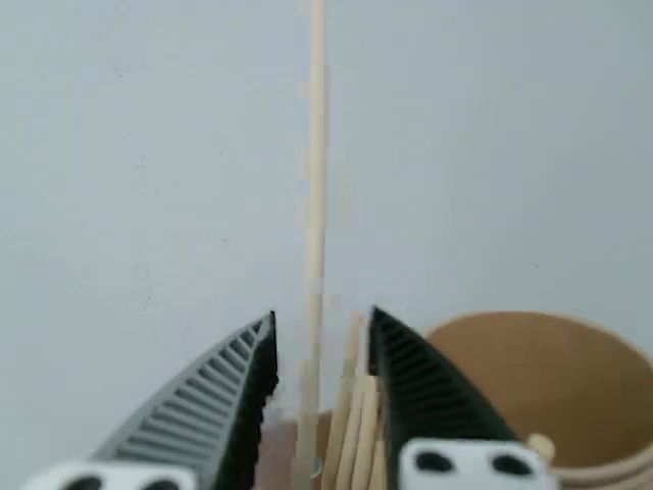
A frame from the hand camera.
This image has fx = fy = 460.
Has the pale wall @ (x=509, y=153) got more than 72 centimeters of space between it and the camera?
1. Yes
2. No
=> 2. No
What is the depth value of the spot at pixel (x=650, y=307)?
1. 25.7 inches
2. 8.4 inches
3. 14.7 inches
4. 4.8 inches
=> 3. 14.7 inches
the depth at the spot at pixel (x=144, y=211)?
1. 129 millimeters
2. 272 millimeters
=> 2. 272 millimeters
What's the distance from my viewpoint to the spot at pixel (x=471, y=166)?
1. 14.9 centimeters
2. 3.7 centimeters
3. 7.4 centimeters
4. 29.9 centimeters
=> 4. 29.9 centimeters
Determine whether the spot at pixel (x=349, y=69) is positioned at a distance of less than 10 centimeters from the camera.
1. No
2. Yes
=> 1. No
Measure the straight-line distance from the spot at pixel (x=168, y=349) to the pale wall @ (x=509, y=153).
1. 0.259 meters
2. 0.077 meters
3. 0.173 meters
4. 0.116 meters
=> 1. 0.259 meters
